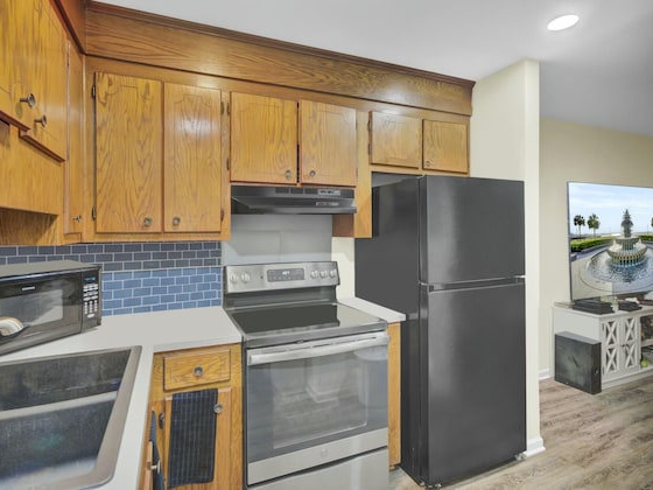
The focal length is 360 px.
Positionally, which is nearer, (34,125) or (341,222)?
(34,125)

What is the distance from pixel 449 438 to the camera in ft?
6.48

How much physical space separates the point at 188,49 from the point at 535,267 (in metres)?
2.38

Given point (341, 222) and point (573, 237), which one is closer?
point (341, 222)

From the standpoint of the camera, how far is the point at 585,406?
3.00 meters

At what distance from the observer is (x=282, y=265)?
226 cm

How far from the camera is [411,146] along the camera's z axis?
2.42 m

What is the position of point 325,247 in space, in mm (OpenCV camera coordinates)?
(-7, 19, 2453)

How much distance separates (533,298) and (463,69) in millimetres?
1523

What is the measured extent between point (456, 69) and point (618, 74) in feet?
3.74

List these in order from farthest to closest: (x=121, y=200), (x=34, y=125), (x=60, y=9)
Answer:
1. (x=121, y=200)
2. (x=60, y=9)
3. (x=34, y=125)

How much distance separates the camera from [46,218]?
4.45 ft

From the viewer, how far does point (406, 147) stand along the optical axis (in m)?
2.40

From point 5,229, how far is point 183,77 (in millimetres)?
1074

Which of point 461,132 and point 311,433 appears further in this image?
point 461,132

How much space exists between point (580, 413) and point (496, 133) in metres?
2.23

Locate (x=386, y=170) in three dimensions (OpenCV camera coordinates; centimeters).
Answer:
(38, -48, 236)

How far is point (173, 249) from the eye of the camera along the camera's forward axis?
206 cm

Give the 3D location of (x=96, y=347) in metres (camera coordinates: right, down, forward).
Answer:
(-0.92, 0.41, 1.42)

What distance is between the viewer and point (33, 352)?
4.40 ft

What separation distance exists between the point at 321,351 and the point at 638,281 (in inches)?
151

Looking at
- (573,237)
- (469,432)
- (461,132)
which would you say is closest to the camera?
(469,432)

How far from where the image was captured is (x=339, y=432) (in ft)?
5.92
